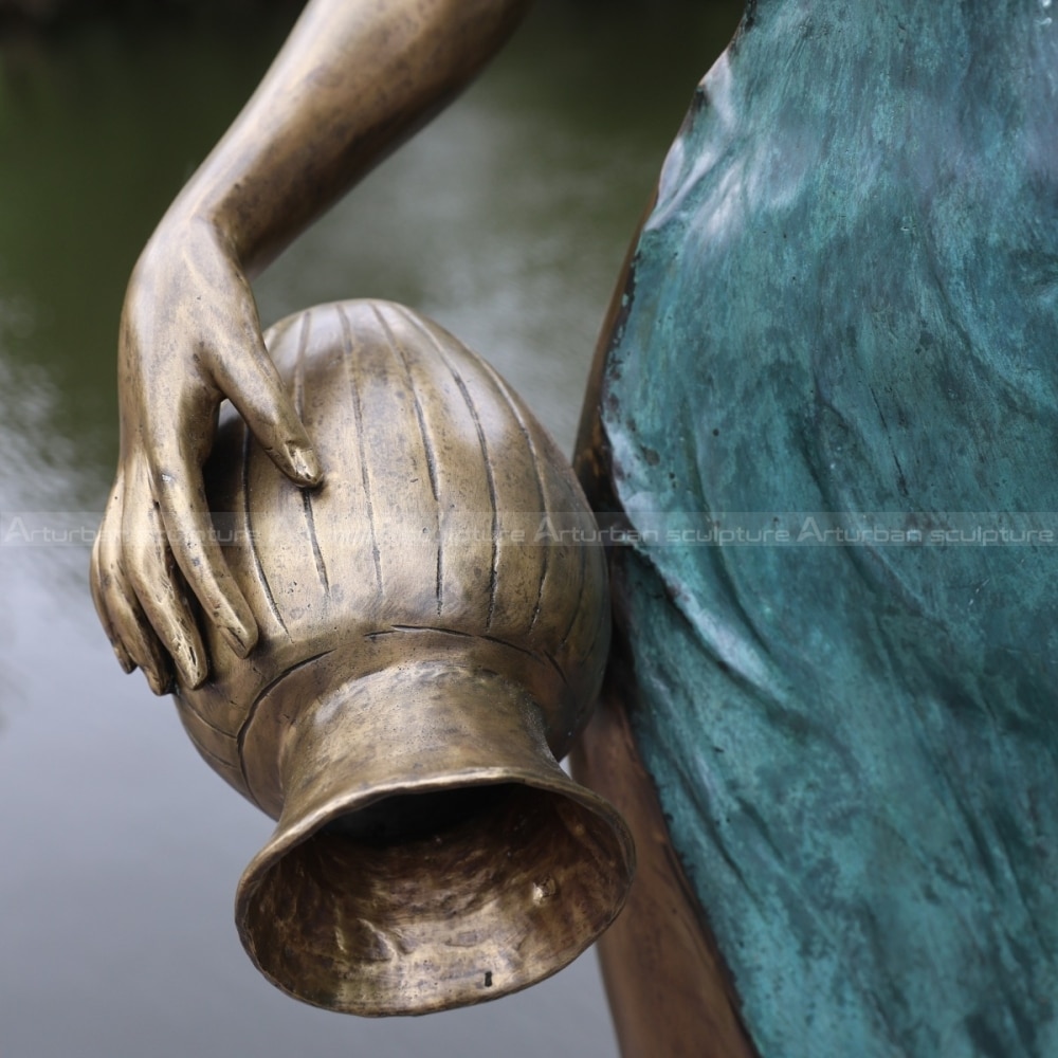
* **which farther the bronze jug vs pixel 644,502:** pixel 644,502
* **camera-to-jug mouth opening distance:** 82.8 centimetres
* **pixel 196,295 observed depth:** 84.6 centimetres
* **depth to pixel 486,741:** 75.9 centimetres
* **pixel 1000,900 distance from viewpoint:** 89.2 centimetres
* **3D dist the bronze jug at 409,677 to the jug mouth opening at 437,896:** 9.5 centimetres
